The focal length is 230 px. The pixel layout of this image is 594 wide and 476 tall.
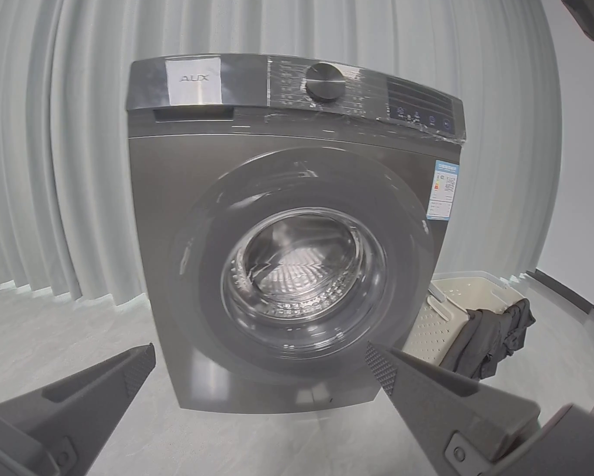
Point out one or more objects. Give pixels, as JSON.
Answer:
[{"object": "cream perforated laundry basket", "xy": [460, 304]}, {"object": "grey front-loading washing machine", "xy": [291, 231]}]

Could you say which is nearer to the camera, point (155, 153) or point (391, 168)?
point (155, 153)

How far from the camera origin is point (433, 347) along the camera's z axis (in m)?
0.670

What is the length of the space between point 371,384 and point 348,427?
0.147m

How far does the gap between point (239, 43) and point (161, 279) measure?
80.8 centimetres

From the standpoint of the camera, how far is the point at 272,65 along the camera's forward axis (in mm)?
273

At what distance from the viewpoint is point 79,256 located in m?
0.724

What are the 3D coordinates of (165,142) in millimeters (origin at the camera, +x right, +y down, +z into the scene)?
(-188, -141, 278)

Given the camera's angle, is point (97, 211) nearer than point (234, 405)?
No

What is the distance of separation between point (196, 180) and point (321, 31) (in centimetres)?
86.9

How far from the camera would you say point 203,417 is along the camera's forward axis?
507 mm

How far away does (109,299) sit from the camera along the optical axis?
0.863 metres

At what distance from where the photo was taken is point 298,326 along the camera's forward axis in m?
0.498

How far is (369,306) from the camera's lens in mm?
449

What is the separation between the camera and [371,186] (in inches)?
12.89

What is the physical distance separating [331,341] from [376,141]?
0.388 metres

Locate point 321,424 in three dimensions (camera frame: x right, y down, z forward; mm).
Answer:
(94, 541, 554)

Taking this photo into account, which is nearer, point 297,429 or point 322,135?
point 322,135
